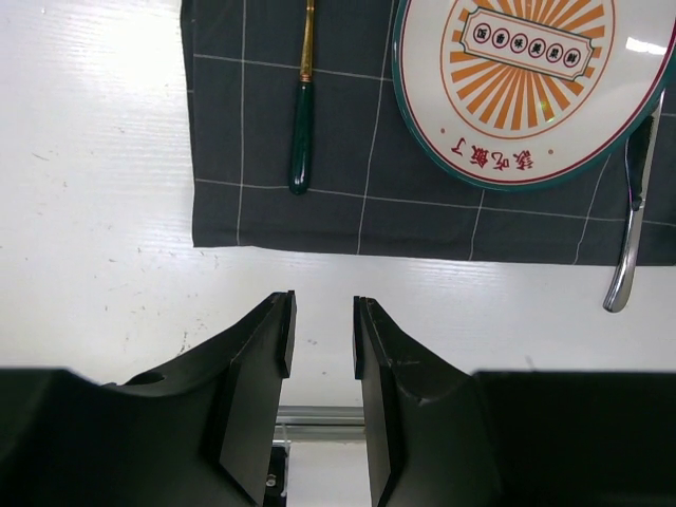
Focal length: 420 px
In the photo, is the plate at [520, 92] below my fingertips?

no

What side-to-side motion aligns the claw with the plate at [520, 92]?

right: 14 centimetres

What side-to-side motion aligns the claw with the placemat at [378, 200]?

right: 4 centimetres

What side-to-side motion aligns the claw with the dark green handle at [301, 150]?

left: 2 centimetres

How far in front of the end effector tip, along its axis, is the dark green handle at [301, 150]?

~18 centimetres

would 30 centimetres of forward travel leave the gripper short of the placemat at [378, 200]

no

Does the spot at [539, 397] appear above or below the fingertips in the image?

below

